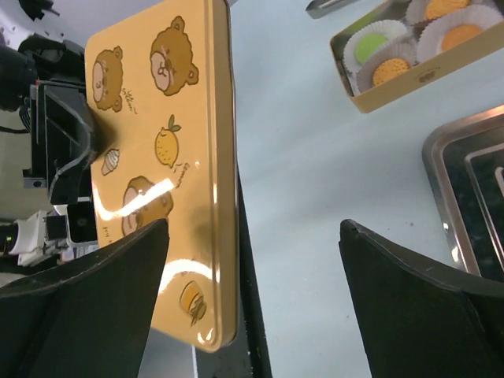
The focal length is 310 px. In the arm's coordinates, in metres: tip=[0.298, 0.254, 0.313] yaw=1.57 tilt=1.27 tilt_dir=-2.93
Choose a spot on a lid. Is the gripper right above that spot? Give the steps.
Lid: at (160, 75)
Where the gripper would land: (390, 263)
Error right in the image ≈ -0.039 m
Error up in the image ≈ 0.083 m
Image right, in the arm's axes = (cos(yaw), sin(yaw)) = (cos(1.57), sin(1.57)) = (0.001, 1.000)
Image up, in the arm's axes = (-sin(yaw), cos(yaw)) = (-1.000, 0.001)
Move = error right · image right + error up · image up = -0.039 · (0.001, 1.000) + 0.083 · (-1.000, 0.001) = (-0.083, -0.039) m
Target = tip + move = (0.298, 0.254) + (-0.083, -0.039) = (0.215, 0.215) m
Distance to move = √((-0.083)² + (-0.039)²) = 0.092 m
Lined up (within 0.02 m)? 0.092 ≥ 0.02, so no
